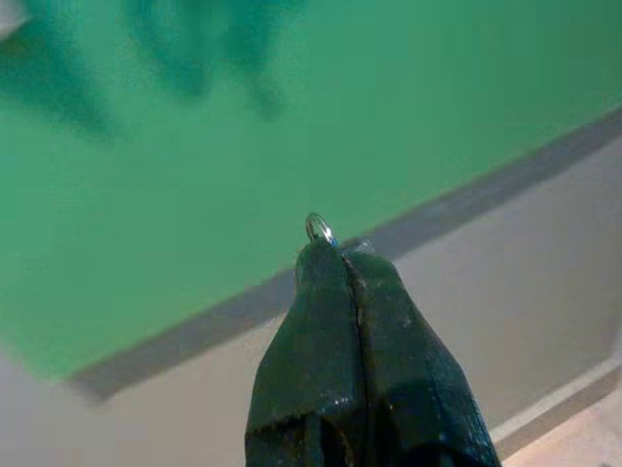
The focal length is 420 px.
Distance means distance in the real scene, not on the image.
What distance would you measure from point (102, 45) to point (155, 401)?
0.251 m

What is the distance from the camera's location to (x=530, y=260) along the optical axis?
1.434 feet

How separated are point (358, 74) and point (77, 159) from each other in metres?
0.154

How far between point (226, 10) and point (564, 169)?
0.333m

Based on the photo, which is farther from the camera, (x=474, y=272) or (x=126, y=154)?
(x=474, y=272)

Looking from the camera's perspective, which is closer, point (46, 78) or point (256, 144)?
point (46, 78)

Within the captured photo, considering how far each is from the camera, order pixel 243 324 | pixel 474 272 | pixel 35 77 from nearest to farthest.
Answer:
pixel 35 77, pixel 243 324, pixel 474 272

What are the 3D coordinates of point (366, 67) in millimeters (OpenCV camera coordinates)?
(32, -94, 234)

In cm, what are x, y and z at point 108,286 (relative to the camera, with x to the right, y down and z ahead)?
(-11.6, 3.1, 23.5)

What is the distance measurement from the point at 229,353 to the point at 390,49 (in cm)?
24.1

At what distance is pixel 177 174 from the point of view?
219 mm

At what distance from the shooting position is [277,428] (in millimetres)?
58

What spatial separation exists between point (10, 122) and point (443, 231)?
302 millimetres

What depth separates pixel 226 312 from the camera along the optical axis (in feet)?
0.964

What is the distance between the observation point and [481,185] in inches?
13.34

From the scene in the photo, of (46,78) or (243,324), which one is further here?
(243,324)

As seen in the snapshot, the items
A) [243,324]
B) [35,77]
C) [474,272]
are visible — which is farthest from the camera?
[474,272]

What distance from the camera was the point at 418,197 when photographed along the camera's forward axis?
0.303 meters

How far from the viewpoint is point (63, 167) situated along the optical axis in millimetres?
195

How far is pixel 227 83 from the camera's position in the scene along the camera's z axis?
20.7cm

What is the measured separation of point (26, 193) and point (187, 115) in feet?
0.274

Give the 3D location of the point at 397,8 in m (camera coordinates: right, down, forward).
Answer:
(0.047, -0.123, 0.225)

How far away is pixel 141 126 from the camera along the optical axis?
0.200 m
